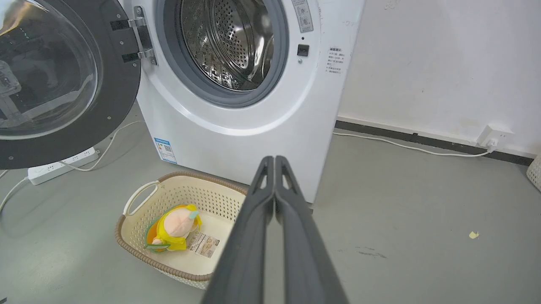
1. Camera distance of the door located at (51, 80) (millimeters)? Roughly is fine.
Somewhere near 405 millimetres.
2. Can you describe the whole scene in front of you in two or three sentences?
A white front-loading washing machine stands on a grey floor with its round door swung open. In front of it is a cream basket with a brown rim, holding a yellow and pink soft-looking item. Dark gripper fingers reach in from the bottom of the view, and white cables run along the floor and wall.
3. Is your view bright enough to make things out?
Yes, the scene is well lit and things are easy to make out.
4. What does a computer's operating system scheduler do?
It decides which program or task gets to use the processor and when.
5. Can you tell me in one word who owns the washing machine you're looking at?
Unknown
6. What is the distance between the camera and the white power strip located at (62, 168) (millimeters)? Roughly is fine.
The camera is 790 millimetres from the white power strip located at (62, 168).
